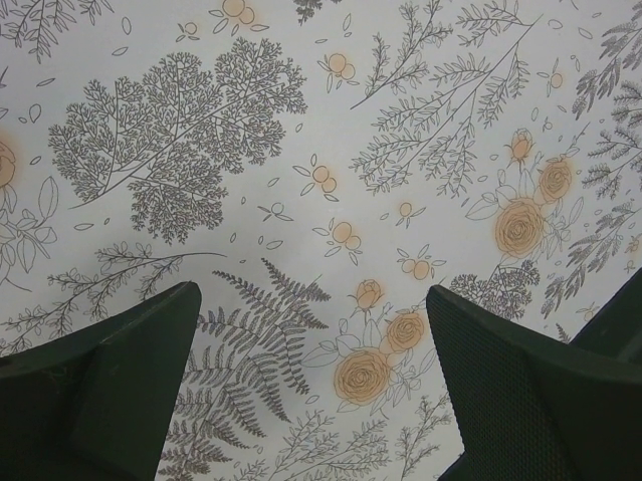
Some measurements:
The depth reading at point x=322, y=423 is 25.7 centimetres.
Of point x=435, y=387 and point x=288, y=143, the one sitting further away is point x=435, y=387.
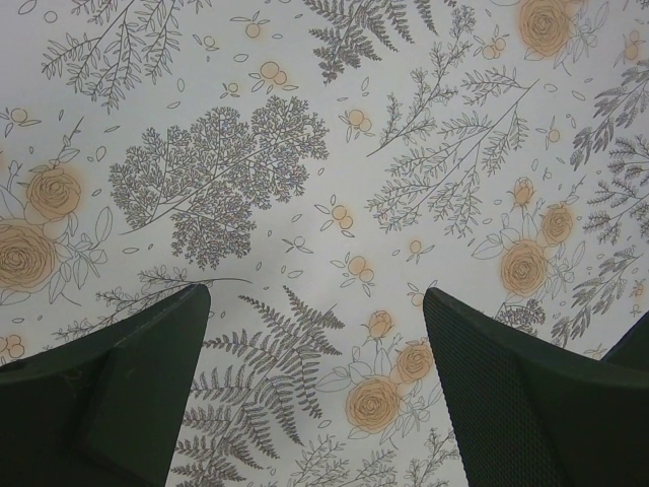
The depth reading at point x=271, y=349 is 25.5 centimetres.
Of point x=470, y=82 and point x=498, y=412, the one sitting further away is point x=470, y=82.
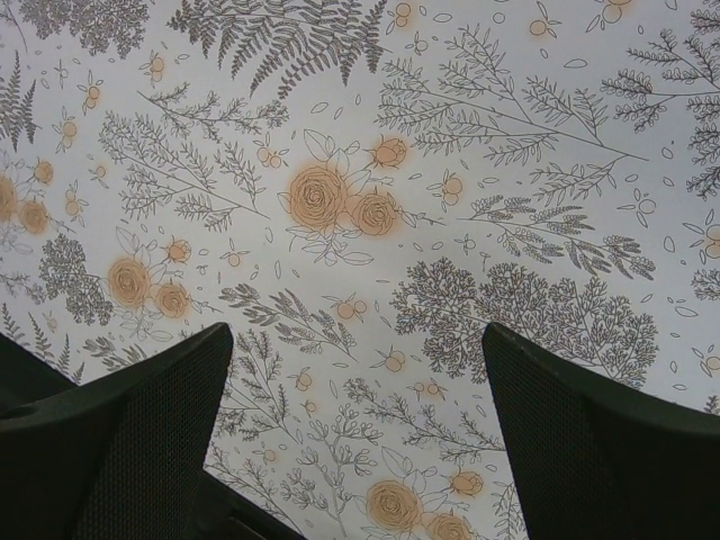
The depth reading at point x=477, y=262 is 27.1 centimetres.
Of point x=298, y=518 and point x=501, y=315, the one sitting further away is point x=298, y=518.
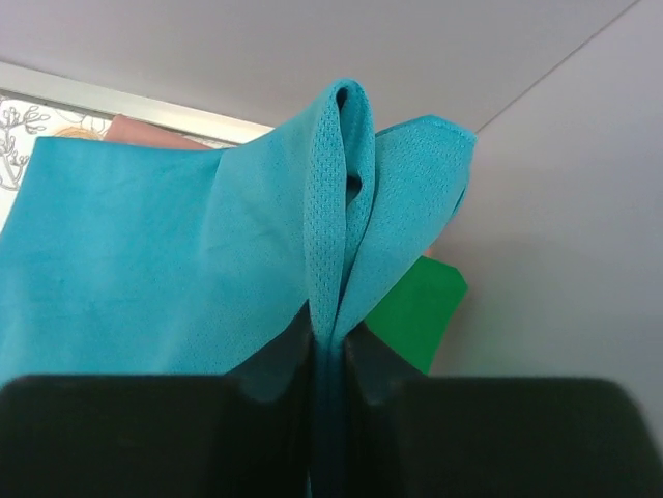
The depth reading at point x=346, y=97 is 11.9 centimetres.
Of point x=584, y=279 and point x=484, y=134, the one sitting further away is point x=484, y=134.
